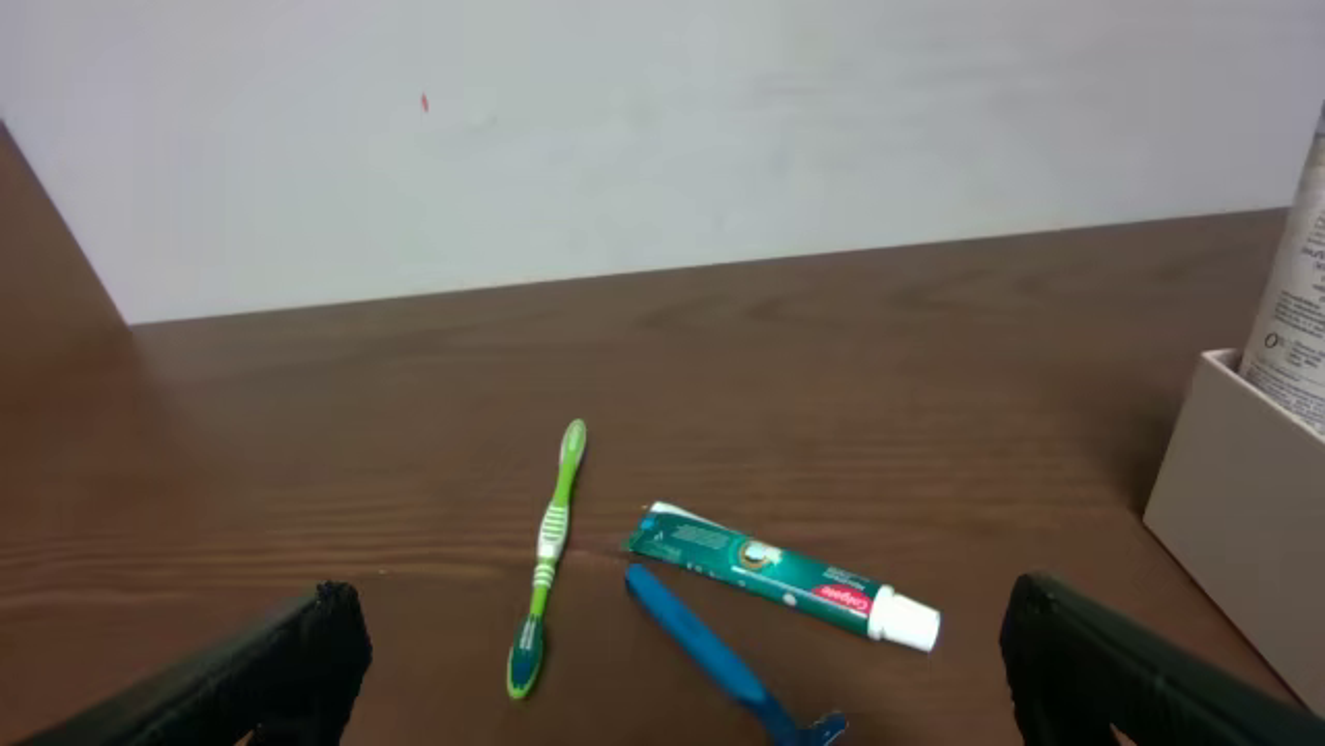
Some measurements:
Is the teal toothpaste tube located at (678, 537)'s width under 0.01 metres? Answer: No.
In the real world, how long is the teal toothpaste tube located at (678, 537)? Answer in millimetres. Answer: 140
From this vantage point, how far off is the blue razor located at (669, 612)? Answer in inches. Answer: 11.0
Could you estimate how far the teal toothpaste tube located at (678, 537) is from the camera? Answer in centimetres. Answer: 31.6
